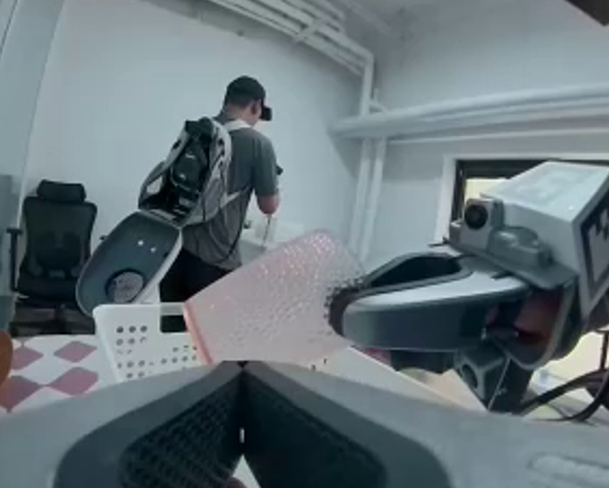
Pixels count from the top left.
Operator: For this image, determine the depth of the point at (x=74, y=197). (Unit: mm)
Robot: About 1950 mm from the camera.
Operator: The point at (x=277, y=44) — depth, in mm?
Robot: It's roughly 2934 mm from the lens.
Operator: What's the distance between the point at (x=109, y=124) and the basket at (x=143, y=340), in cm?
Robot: Straight line: 240.2 cm.
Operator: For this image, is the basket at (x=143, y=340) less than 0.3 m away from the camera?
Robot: no
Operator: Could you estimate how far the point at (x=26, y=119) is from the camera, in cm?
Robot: The camera is 140.7 cm from the point at (x=26, y=119).
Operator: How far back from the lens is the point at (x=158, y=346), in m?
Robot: I'd estimate 0.384 m.
